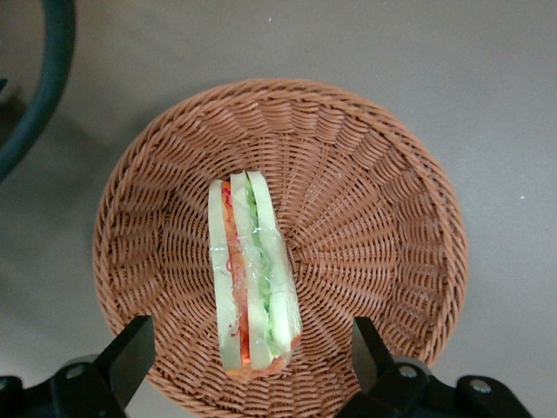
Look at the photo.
Prompt: At which pixel can you see a sandwich, and how far away, in cm?
Response: x=251, y=277, 22.5 cm

